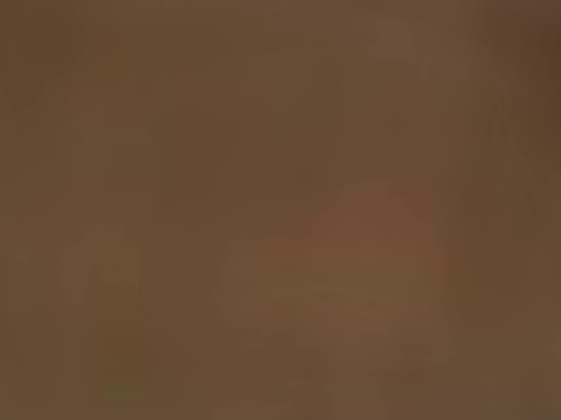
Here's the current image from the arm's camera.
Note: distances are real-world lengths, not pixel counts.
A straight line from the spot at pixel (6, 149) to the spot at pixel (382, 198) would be 289 mm long.
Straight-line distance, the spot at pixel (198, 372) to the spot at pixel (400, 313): 132 mm.
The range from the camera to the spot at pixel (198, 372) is 527 mm.
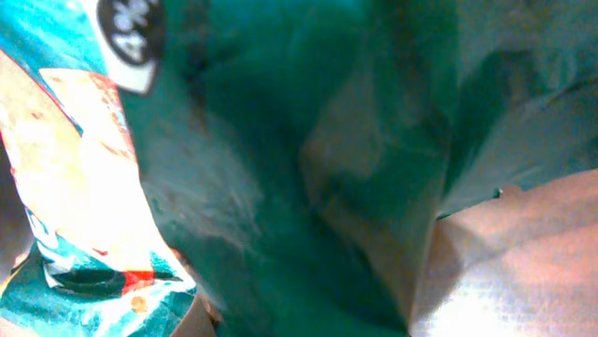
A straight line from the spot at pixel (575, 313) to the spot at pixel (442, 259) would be 42 mm long.
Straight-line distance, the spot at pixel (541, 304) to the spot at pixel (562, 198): 39 mm.
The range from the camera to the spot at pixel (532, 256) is 97 mm.
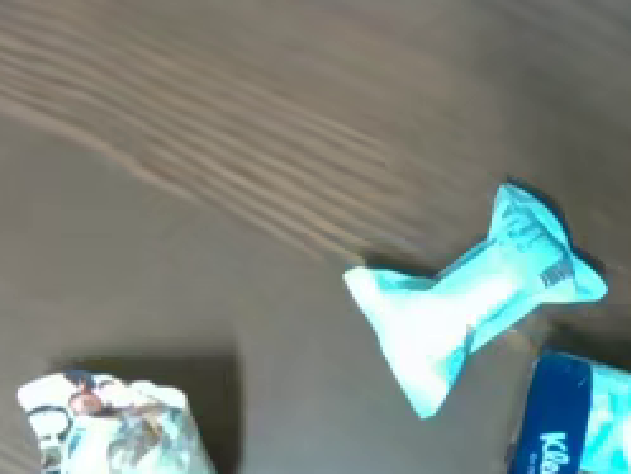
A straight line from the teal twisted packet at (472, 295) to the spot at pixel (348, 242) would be 92 mm long.
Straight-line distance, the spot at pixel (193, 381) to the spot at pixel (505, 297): 179 mm.
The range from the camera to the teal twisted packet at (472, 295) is 422 mm.
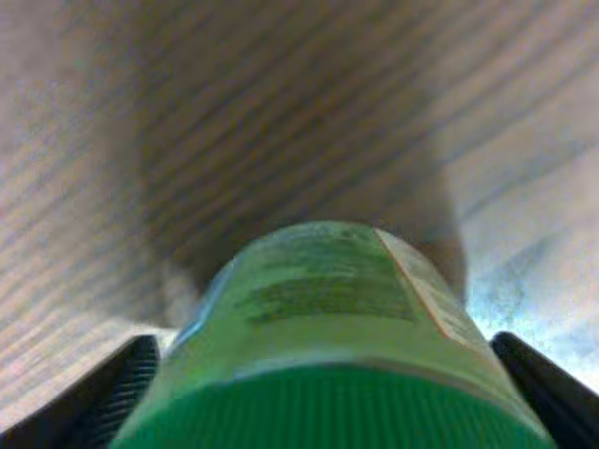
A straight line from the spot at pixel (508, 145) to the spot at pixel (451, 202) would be 19 mm long.
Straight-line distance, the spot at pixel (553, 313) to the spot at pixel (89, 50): 136 mm.
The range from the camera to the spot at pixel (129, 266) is 111 mm.
